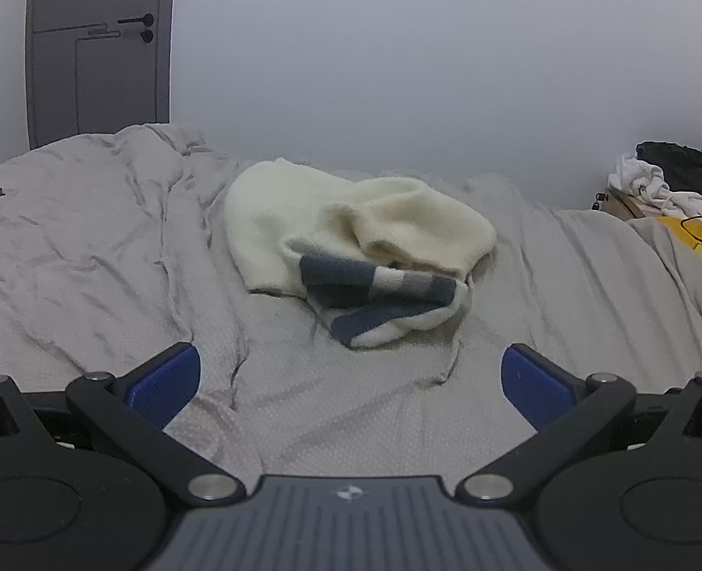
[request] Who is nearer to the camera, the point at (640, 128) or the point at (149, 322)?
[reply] The point at (149, 322) is in front.
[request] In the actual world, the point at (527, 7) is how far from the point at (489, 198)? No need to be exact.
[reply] About 72 cm.
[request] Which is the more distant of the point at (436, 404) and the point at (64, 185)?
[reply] That's the point at (64, 185).
